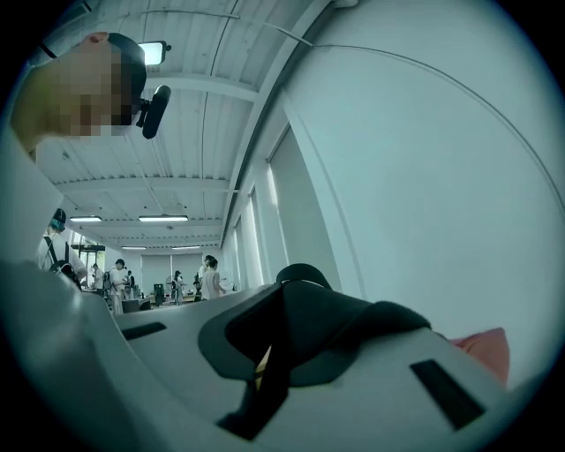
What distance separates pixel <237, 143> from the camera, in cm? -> about 181.8 cm
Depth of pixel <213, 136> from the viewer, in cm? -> about 160.0 cm
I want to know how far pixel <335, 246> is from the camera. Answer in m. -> about 0.592 m
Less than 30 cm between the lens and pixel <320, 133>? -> no
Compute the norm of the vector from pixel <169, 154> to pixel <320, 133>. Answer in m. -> about 2.318 m
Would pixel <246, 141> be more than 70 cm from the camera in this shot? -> yes
